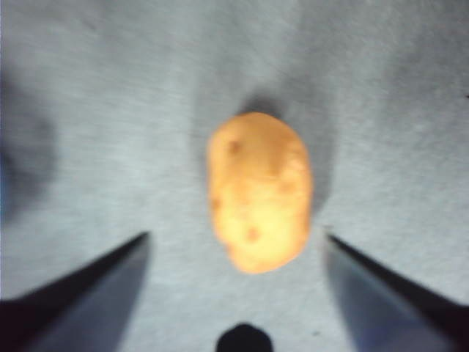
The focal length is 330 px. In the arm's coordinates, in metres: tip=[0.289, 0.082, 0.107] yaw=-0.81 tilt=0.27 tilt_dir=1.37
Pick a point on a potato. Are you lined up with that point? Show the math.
Potato: pixel (259, 191)
Where the gripper would land: (251, 213)
Offset right in the image ≈ 0.005 m
Offset up in the image ≈ 0.012 m
Image right, in the arm's axes = (cos(yaw), sin(yaw)) = (cos(-0.81), sin(-0.81)) = (0.689, -0.724)
Image up, in the arm's axes = (-sin(yaw), cos(yaw)) = (0.724, 0.689)
Move = offset right * image right + offset up * image up = 0.005 * (0.689, -0.724) + 0.012 * (0.724, 0.689) = (0.012, 0.005) m
Goal = tip + move = (0.289, 0.082) + (0.012, 0.005) = (0.301, 0.087) m
Length of the move = sqrt(0.012^2 + 0.005^2) = 0.013 m
Lined up (within 0.02 m)? 0.013 < 0.02, so yes
